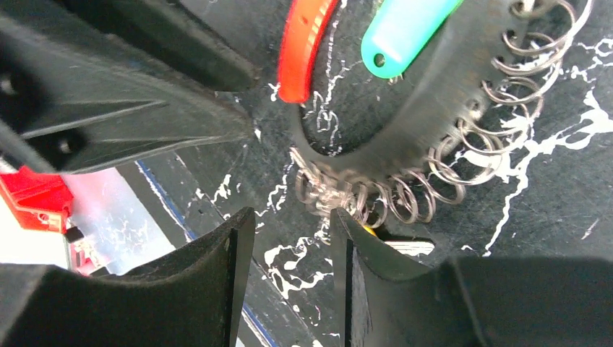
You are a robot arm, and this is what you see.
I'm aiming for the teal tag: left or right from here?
Right

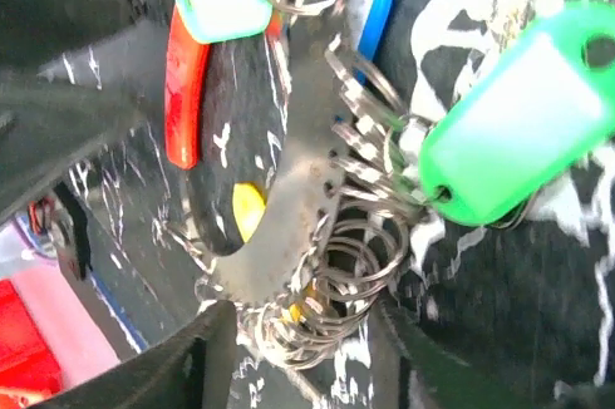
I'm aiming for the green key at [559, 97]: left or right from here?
Right

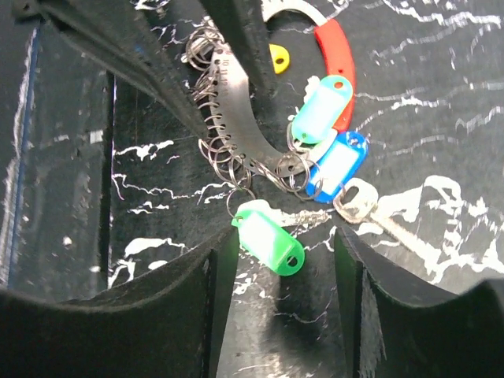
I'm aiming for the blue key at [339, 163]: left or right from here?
Right

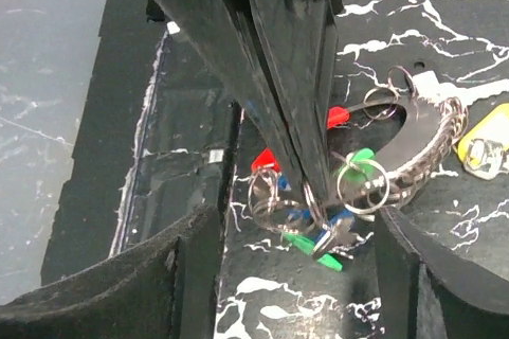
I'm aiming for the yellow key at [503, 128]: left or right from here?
Right

